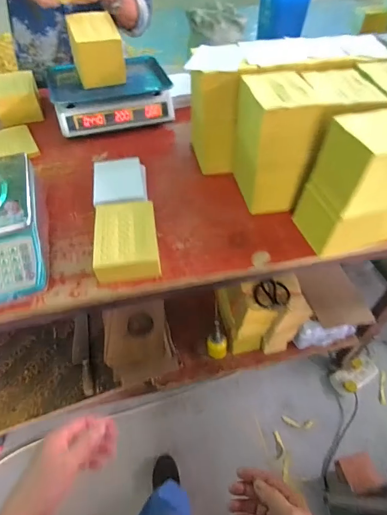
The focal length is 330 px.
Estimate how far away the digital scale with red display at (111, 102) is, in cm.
97.3
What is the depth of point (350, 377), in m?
1.373
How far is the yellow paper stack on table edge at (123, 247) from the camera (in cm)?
64.1
